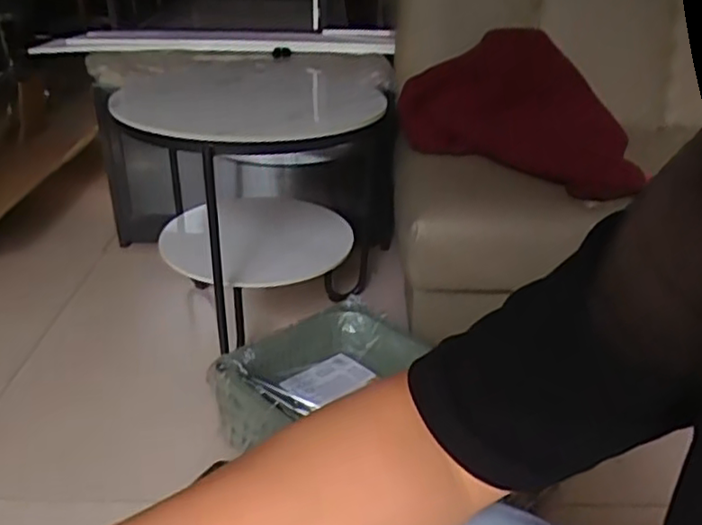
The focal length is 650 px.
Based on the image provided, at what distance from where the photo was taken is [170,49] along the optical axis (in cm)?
154.7

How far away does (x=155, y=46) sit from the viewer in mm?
1584

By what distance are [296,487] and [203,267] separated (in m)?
1.308

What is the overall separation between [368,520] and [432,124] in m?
1.019

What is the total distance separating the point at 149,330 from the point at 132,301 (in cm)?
7.7

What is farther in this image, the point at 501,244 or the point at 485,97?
the point at 485,97

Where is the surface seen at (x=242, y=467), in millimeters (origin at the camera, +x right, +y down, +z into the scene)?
(-53, 100, 319)

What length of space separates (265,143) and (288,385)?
0.392 metres

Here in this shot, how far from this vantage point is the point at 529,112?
138.3 cm

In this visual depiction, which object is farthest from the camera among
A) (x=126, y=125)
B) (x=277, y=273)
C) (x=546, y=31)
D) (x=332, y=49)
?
(x=332, y=49)

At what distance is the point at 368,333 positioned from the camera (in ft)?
3.699

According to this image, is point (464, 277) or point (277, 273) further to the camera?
point (277, 273)

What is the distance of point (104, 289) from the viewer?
1.499 metres

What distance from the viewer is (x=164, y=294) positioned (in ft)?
5.019

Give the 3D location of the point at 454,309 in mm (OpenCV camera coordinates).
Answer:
(175, 80, 1104)

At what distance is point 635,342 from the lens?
0.980 ft

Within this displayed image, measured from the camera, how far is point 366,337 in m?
1.129

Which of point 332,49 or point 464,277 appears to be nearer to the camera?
point 464,277

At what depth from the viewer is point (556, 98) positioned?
141.5 centimetres

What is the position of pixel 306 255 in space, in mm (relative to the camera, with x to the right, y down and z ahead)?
(-87, -13, 1276)

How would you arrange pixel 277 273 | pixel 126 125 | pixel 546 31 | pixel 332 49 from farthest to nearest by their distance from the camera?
1. pixel 332 49
2. pixel 546 31
3. pixel 277 273
4. pixel 126 125

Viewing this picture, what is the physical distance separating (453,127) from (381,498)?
1.033 m

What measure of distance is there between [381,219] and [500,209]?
628 mm
